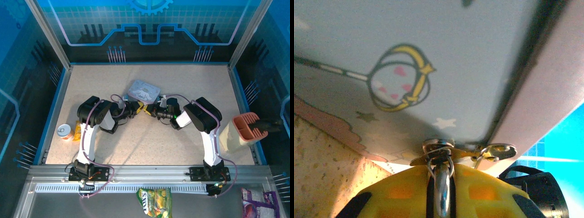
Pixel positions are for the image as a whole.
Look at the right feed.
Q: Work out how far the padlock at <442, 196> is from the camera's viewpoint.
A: It's about 0.062 m away.
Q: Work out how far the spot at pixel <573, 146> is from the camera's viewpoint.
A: It's about 0.707 m away.
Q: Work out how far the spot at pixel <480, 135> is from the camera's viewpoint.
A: It's about 0.069 m away.
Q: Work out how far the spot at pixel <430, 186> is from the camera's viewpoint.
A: It's about 0.072 m away.
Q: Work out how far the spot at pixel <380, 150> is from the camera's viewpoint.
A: It's about 0.086 m away.
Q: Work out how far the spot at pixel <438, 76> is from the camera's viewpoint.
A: It's about 0.043 m away.
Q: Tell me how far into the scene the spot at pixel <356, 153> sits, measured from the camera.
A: 0.092 m or so.
